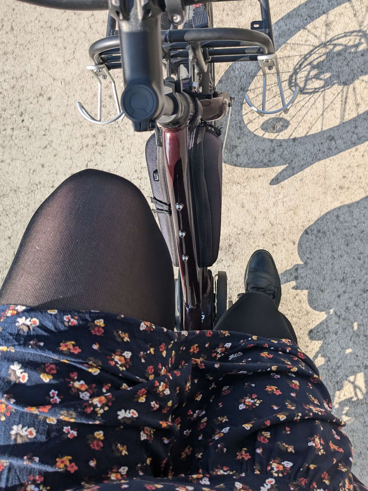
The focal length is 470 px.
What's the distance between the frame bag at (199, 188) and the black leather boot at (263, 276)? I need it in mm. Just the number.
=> 391
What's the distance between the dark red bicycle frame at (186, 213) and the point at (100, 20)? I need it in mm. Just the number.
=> 902
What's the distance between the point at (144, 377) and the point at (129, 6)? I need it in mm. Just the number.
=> 516
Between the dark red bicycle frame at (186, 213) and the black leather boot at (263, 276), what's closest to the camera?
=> dark red bicycle frame
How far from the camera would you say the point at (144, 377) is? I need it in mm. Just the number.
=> 735
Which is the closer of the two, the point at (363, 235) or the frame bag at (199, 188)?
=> frame bag at (199, 188)
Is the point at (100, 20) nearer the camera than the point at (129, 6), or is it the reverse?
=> point at (129, 6)
